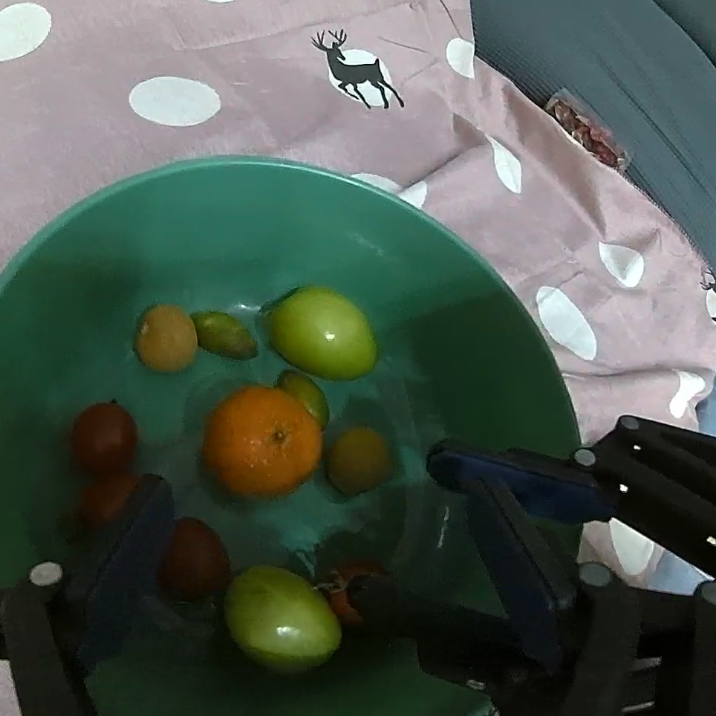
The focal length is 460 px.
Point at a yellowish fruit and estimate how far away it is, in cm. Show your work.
Position in the image: (166, 341)
Endpoints: (158, 371), (177, 306)
Size in pixels = sqrt((177 - 158)**2 + (371 - 306)**2) = 68 px
Real size ~ 2.9 cm
Depth = focal length * real size / size in pixels = 460 * 2.9 / 68 = 19.6 cm
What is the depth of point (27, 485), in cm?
12.3
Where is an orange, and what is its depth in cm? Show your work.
Position in the image: (260, 448)
Endpoints: (222, 402), (299, 484)
Size in pixels = sqrt((299 - 222)**2 + (484 - 402)**2) = 112 px
Real size ~ 4.1 cm
Depth = focal length * real size / size in pixels = 460 * 4.1 / 112 = 16.8 cm
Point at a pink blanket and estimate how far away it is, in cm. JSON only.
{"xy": [277, 38], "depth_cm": 35.4}
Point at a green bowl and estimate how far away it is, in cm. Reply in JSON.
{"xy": [215, 233], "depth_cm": 18.0}
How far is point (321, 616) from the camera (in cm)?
13.8
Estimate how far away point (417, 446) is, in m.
0.210
